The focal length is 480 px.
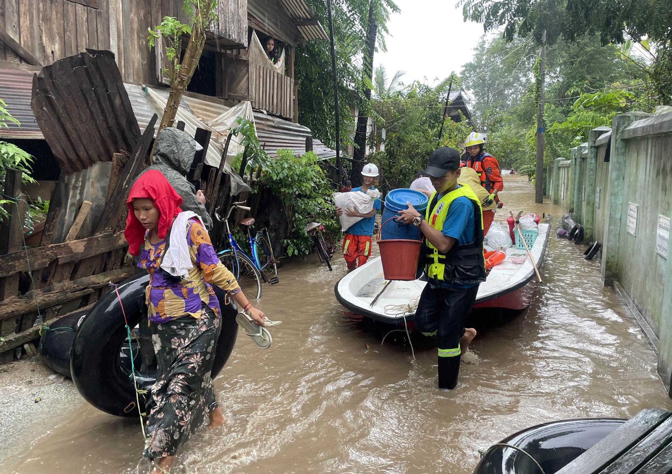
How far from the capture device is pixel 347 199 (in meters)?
7.31

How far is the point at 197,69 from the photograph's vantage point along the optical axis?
10.8 metres

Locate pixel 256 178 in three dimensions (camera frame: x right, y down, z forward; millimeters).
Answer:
(-1343, -979, 7984)

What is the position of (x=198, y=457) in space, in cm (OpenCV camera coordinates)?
(-91, 147, 317)

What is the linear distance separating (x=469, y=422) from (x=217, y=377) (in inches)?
90.2

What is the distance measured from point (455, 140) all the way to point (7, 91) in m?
15.0

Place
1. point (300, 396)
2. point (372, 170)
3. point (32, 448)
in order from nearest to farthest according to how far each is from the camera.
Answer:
point (32, 448) < point (300, 396) < point (372, 170)

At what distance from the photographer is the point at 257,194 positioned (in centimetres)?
829

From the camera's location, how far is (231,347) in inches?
145

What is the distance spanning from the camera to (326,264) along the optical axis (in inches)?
366

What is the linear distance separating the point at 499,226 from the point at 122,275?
5.89 m

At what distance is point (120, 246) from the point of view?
4.92 meters

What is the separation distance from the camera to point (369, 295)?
19.6 ft

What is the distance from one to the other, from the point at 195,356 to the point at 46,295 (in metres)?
2.21

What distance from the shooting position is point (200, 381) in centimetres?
299

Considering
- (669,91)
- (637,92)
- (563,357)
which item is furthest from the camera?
(637,92)

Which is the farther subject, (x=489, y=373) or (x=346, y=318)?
(x=346, y=318)

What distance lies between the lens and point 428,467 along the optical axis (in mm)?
3125

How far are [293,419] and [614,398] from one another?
2.73m

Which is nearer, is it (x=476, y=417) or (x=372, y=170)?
(x=476, y=417)

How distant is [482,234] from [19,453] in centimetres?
365

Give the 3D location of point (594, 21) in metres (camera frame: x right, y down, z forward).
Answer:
(4.33, -3.61, 7.95)

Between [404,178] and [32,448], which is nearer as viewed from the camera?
[32,448]
